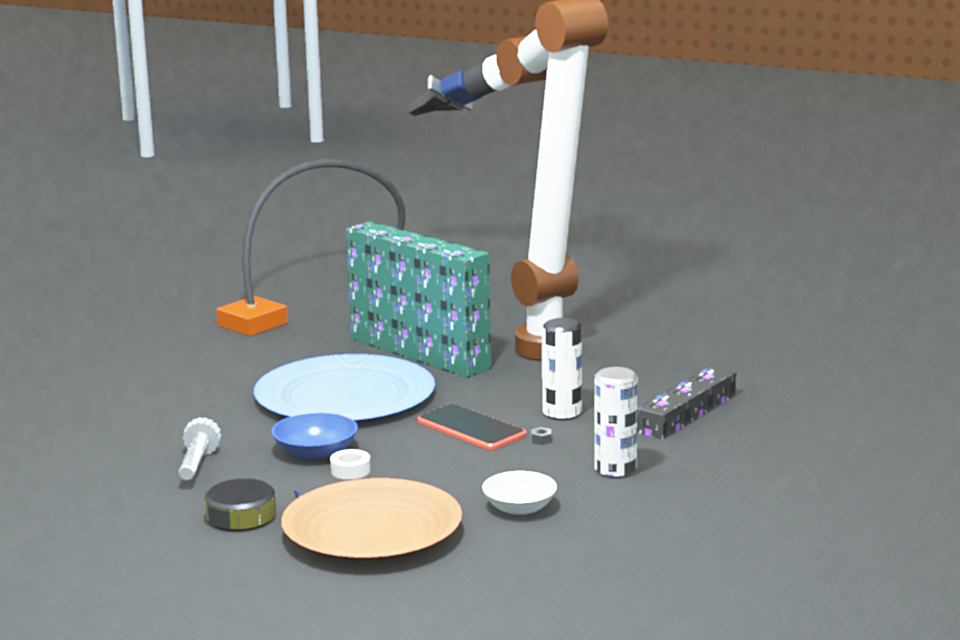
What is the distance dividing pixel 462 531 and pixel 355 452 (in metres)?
0.243

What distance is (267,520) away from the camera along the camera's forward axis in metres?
2.146

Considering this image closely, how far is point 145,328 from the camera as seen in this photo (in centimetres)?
283.3

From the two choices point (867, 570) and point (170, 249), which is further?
point (170, 249)

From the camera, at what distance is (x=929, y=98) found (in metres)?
4.306

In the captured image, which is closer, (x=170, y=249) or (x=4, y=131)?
(x=170, y=249)

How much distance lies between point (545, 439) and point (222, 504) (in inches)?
18.30

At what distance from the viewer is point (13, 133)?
4138 millimetres

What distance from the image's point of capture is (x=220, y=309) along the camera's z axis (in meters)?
2.820

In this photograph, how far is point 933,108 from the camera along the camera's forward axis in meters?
4.203

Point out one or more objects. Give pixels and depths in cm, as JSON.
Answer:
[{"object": "can", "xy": [561, 368], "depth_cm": 241.3}, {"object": "plate", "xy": [345, 386], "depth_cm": 256.7}]

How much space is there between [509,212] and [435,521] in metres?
1.379

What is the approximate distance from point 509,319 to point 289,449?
0.631 m

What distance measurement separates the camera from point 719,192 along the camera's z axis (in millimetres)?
3536

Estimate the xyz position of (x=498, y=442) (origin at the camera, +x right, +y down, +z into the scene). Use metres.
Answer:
(0.025, 0.162, 2.354)

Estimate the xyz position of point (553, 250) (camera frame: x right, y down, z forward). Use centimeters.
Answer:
(10.8, -10.2, 261.2)

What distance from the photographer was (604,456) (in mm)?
2251

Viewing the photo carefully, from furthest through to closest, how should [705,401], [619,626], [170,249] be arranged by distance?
1. [170,249]
2. [705,401]
3. [619,626]
